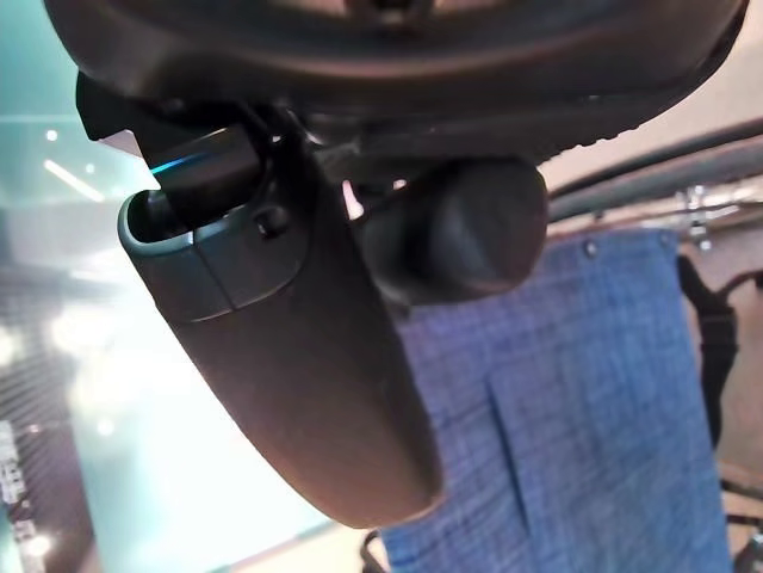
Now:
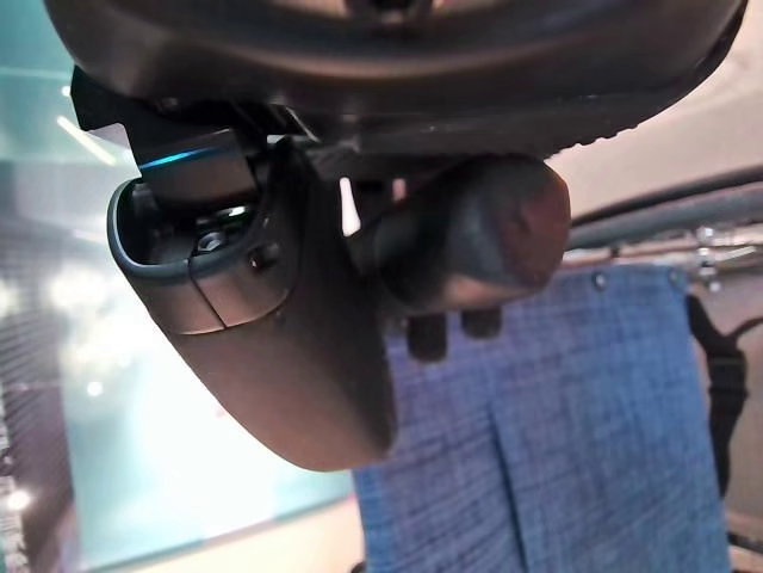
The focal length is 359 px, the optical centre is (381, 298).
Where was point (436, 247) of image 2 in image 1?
moved
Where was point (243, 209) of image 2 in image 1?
moved
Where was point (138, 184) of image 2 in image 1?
on the gripper
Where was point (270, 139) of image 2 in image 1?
on the gripper
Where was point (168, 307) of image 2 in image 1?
on the gripper
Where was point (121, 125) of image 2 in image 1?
on the gripper
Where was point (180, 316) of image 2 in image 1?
on the gripper
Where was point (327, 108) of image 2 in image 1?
on the gripper
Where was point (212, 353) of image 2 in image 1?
on the gripper
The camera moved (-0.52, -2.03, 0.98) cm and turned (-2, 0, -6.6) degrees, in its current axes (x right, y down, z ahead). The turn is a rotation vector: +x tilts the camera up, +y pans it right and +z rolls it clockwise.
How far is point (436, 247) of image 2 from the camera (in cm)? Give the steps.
In image 1: it moved, so can't triangulate
Depth ≈ 8.4 cm
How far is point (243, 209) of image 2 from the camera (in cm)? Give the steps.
In image 1: it moved, so can't triangulate
Depth ≈ 6.2 cm
